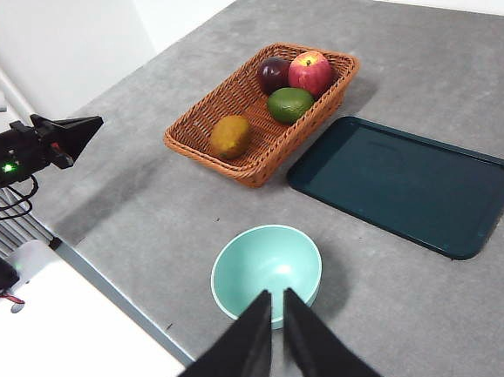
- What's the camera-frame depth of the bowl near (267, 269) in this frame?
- ~46.5 cm
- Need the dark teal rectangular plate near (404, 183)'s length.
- ~26.9 cm
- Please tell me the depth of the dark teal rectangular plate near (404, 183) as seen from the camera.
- ~51.3 cm
